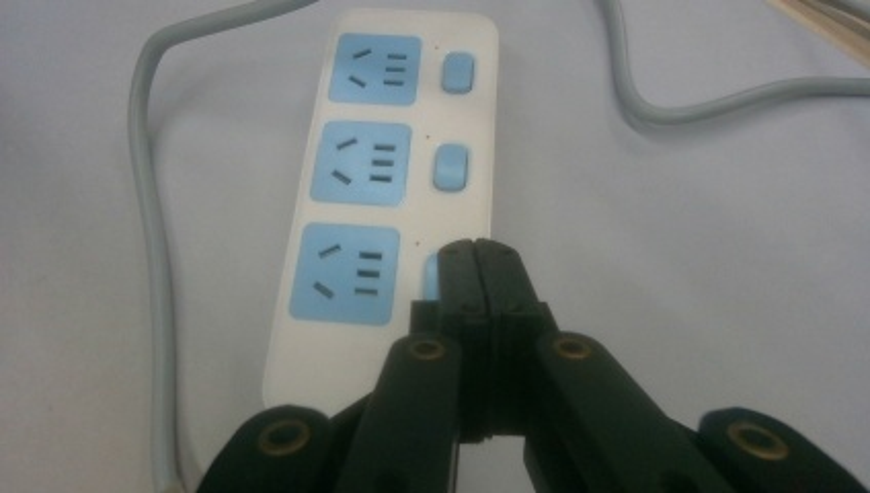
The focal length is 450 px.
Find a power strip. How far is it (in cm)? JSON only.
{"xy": [394, 200], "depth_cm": 16.0}
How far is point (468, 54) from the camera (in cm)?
17.8
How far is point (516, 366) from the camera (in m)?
0.081
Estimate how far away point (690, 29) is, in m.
0.218
